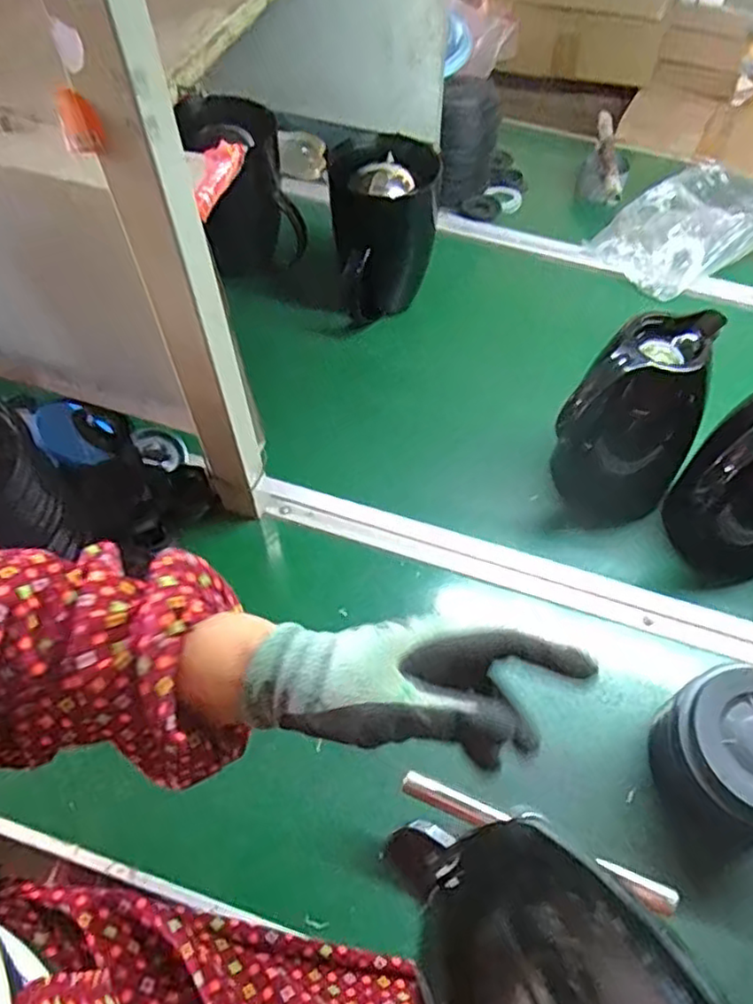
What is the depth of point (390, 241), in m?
0.744
